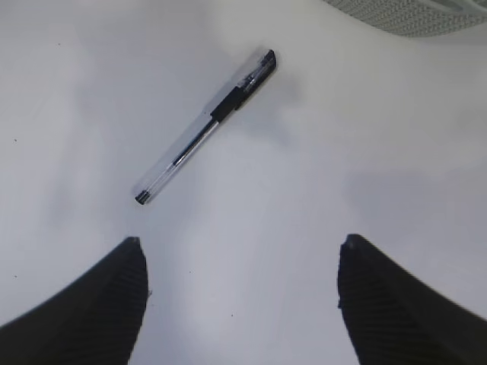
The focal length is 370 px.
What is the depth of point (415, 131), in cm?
30.5
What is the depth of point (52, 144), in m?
0.270
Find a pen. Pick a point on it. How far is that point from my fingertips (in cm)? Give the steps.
Where the fingertips would meet: at (241, 246), depth ≈ 12.1 cm
Pen: at (249, 84), depth ≈ 27.9 cm
Ahead = object depth − fingertip depth = 27.9 − 12.1 = 15.8 cm
Right of the fingertips ≈ 0.4 cm
Down from the fingertips ≈ -8.9 cm
Total distance = √(ahead² + right² + down²) = √(15.8² + 0.4² + (-8.9)²) = 18.1 cm
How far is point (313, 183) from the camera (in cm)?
29.5
